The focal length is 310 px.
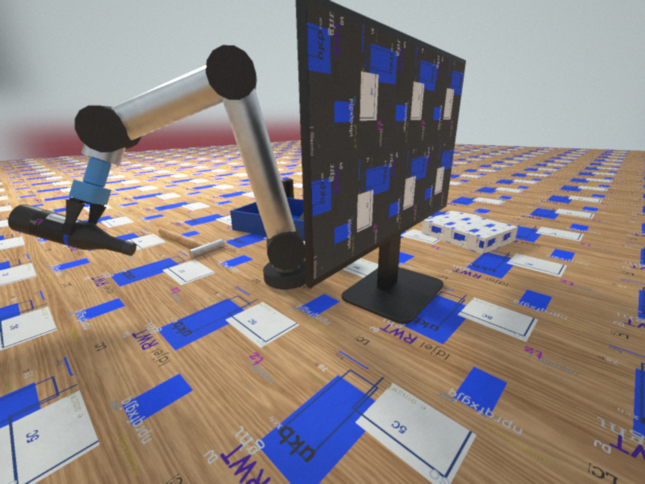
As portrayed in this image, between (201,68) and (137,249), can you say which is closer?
(201,68)

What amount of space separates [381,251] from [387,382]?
0.946ft

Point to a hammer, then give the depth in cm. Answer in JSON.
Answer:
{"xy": [193, 244], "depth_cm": 98.5}

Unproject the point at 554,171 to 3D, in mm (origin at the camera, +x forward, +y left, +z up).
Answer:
(2330, -1740, 530)

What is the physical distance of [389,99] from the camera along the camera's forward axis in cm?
51.8

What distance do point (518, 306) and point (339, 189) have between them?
1.611 feet

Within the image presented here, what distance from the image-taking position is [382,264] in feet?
2.279

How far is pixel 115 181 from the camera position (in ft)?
7.256

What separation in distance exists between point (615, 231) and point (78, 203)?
5.232ft

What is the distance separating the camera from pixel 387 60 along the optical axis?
19.25 inches

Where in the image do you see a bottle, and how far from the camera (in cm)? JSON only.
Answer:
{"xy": [54, 226], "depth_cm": 63.6}

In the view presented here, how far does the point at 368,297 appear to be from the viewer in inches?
27.12

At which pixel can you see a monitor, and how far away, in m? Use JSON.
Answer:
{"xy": [372, 149], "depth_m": 0.512}

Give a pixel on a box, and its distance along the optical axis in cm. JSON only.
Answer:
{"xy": [469, 231], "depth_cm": 95.7}

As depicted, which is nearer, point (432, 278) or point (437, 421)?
point (437, 421)

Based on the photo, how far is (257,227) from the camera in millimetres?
1104

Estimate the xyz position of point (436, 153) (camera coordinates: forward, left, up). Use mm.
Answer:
(738, -271, 210)

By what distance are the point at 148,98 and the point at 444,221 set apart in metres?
0.907

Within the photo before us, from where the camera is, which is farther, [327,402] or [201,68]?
[201,68]

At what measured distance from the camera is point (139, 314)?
65.8 centimetres

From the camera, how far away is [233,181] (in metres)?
2.142
